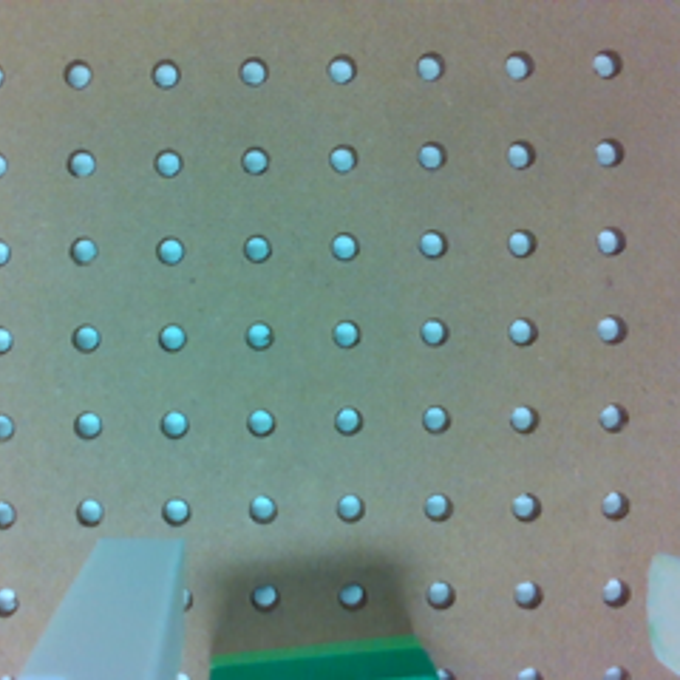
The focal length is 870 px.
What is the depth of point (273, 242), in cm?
25.1
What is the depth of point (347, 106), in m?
0.251
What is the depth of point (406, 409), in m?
0.252
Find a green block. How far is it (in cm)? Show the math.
Location: (383, 658)
Edge pixels: (213, 657), (429, 657)
Size in pixels = 429 - 213 = 216 px
Physical size ≈ 6.1 cm
Distance from the camera = focal length * physical size / size in pixels = 870 * 6.1 / 216 = 24.6 cm
